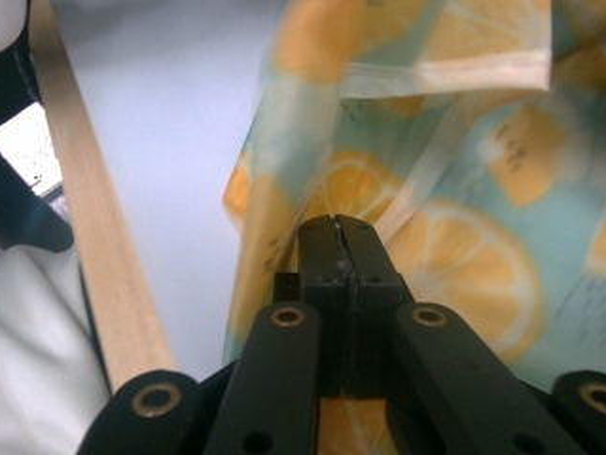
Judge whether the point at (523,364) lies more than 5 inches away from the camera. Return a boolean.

False

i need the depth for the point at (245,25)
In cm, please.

17.2 centimeters.

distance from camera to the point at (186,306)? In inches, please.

5.1 inches.

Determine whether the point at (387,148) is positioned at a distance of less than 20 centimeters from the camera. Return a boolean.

True

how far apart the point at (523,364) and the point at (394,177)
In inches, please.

2.3 inches.

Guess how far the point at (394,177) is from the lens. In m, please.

0.120 meters.

